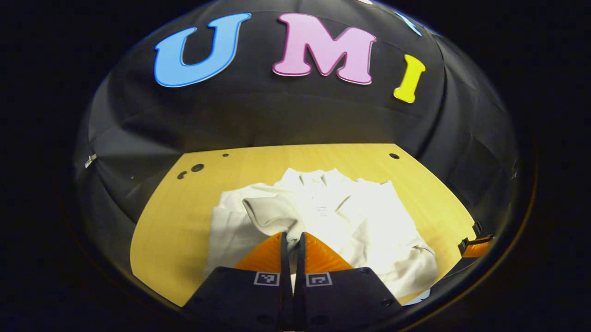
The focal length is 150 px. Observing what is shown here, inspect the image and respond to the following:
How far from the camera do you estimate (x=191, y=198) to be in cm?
34.6

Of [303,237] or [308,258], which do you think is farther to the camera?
[303,237]

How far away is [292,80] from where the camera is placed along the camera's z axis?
0.379 meters

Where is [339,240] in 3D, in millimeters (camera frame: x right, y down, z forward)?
(85, 155, 245)

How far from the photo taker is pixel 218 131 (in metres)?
0.510

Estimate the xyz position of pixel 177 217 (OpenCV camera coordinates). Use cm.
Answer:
(-31.0, 14.6, 28.1)

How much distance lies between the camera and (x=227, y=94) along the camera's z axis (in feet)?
1.290

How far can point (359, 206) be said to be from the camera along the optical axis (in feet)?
1.075

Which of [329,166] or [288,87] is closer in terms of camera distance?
[288,87]

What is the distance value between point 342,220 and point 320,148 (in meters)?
0.385

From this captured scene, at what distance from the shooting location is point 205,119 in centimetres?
45.1

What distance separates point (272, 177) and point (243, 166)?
0.419ft

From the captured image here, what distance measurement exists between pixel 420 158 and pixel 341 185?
60.4cm

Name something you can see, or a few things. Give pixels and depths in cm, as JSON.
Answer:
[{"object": "table", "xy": [175, 216], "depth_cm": 28.2}, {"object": "sleeve cuff", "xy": [270, 213], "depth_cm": 17.6}]

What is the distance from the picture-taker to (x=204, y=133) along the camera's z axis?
1.627 feet

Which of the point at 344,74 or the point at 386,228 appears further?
the point at 344,74

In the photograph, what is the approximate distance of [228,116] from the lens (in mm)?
467

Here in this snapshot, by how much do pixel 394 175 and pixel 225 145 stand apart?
683 millimetres
